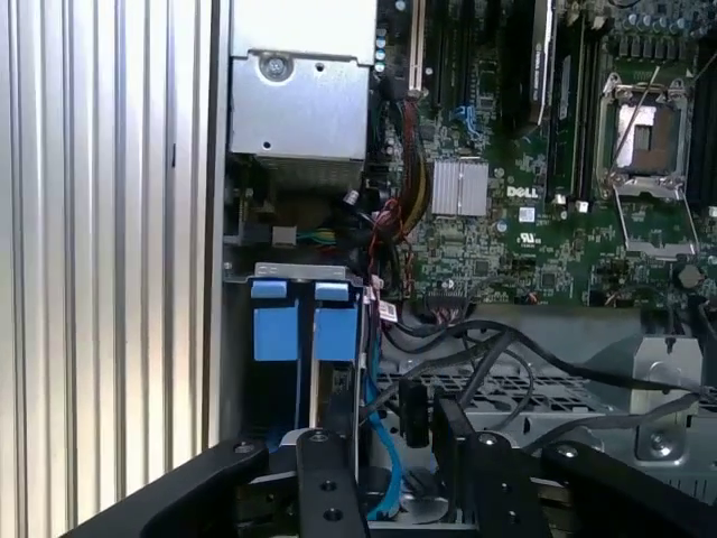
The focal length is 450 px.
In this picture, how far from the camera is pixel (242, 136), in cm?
20.0 centimetres
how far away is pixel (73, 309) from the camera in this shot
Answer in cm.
35.5 centimetres
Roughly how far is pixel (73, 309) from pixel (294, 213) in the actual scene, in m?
0.196 metres
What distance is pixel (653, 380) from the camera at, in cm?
29.1 centimetres
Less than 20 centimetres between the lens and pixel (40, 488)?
no
